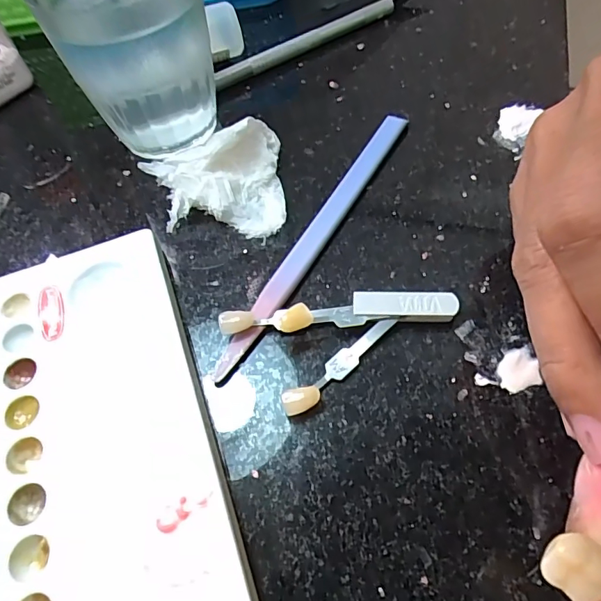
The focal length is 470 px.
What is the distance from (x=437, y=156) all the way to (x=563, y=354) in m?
0.114

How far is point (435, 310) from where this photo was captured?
15.3cm

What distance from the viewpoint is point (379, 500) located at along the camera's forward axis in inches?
5.13

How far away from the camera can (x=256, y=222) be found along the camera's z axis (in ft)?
0.614

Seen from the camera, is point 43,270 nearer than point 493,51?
Yes

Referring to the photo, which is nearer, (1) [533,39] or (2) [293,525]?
(2) [293,525]

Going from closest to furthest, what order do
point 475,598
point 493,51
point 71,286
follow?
point 475,598 → point 71,286 → point 493,51

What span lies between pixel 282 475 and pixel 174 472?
3.0cm

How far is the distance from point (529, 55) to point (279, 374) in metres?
0.199

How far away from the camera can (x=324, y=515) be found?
0.425 feet

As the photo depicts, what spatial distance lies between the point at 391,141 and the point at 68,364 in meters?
0.151

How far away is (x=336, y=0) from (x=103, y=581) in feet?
1.120

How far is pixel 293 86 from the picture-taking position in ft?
0.763

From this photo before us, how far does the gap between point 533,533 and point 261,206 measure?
0.142 metres

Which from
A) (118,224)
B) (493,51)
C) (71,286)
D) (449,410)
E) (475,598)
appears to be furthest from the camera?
(493,51)

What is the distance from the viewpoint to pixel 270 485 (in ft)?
0.443

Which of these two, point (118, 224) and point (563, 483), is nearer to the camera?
point (563, 483)

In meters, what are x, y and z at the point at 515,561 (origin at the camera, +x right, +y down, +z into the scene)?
(0.054, 0.066, 0.119)

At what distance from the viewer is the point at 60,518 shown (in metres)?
0.125

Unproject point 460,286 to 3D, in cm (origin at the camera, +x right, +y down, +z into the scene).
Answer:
(5.5, -0.5, 16.4)

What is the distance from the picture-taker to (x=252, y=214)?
0.189 meters

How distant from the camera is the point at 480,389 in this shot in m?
0.144

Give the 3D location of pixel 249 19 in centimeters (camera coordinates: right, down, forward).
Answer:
(-3.0, -16.7, 28.2)
